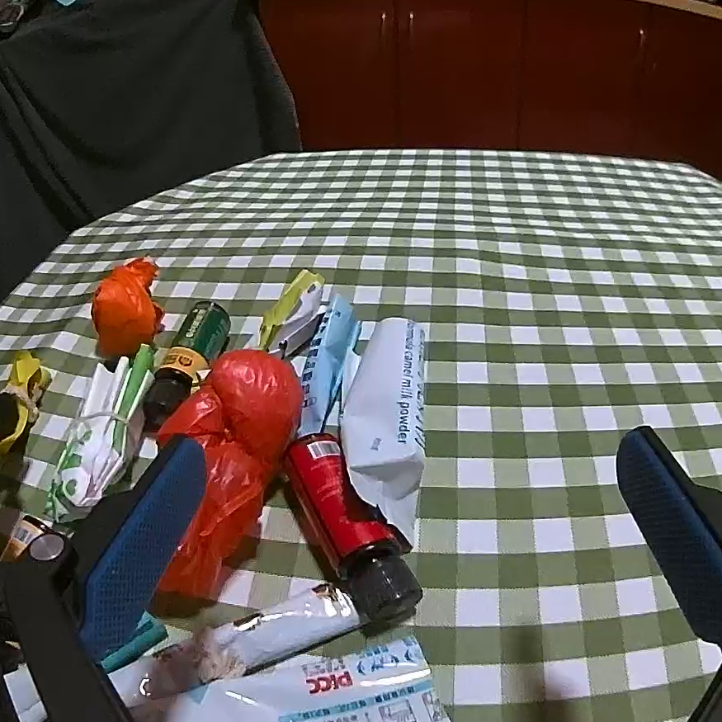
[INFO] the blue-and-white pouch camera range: 9.9 centimeters
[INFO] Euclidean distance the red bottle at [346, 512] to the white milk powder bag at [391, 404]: 4.6 centimeters
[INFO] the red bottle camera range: 15.1 centimeters
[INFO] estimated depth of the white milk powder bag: 18.3 centimeters
